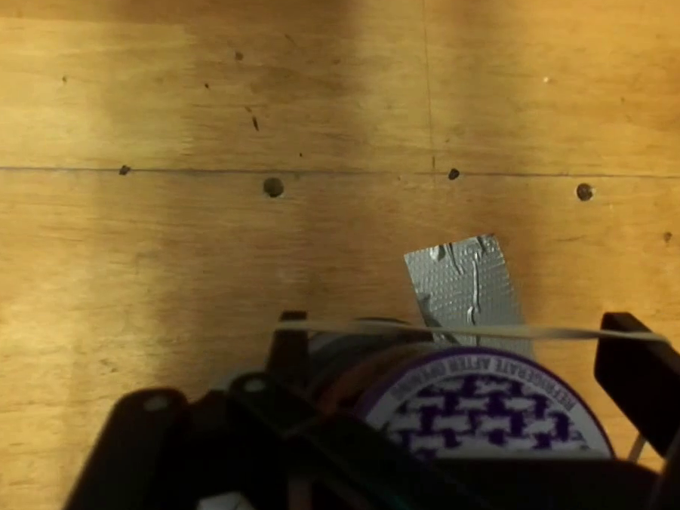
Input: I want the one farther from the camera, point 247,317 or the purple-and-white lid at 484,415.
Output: Point 247,317.
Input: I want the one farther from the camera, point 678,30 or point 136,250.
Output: Point 678,30.
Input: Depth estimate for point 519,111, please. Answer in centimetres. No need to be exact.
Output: 29 cm.
